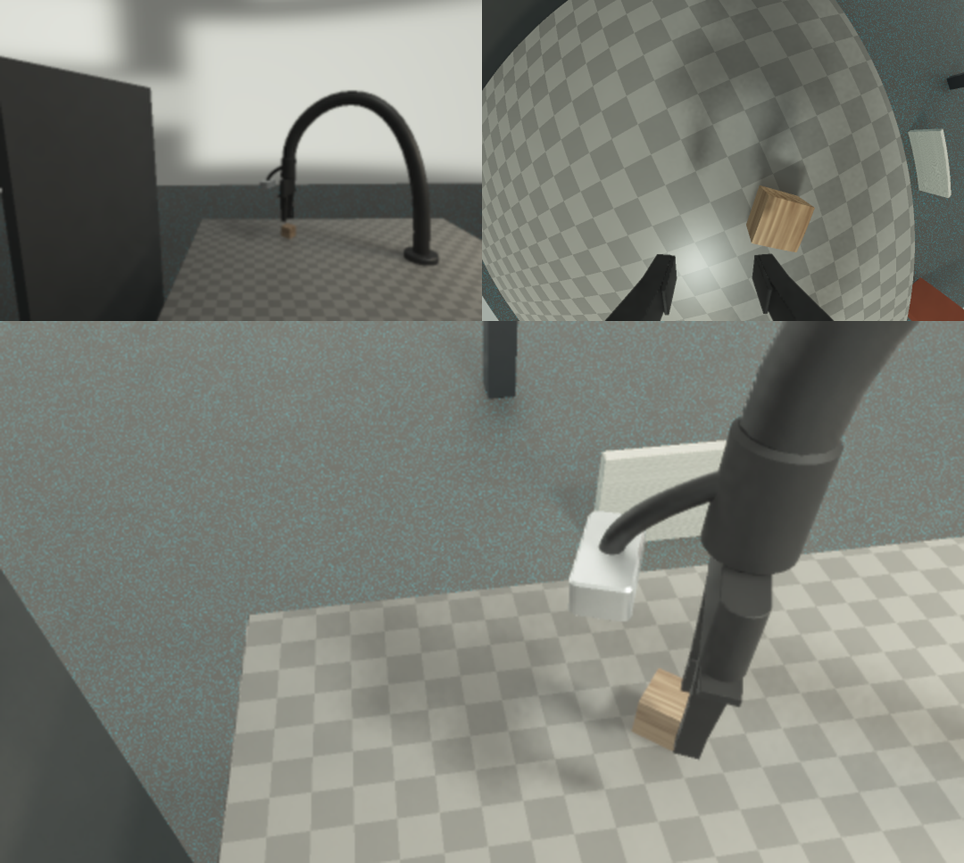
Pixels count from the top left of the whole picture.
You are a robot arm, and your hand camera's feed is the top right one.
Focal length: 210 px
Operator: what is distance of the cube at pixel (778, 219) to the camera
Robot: Around 14.1 centimeters.
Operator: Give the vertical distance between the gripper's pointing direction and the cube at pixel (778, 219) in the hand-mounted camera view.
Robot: Up by 1.3 centimeters.
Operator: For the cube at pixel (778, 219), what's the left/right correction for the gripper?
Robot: Right by 4.6 centimeters.
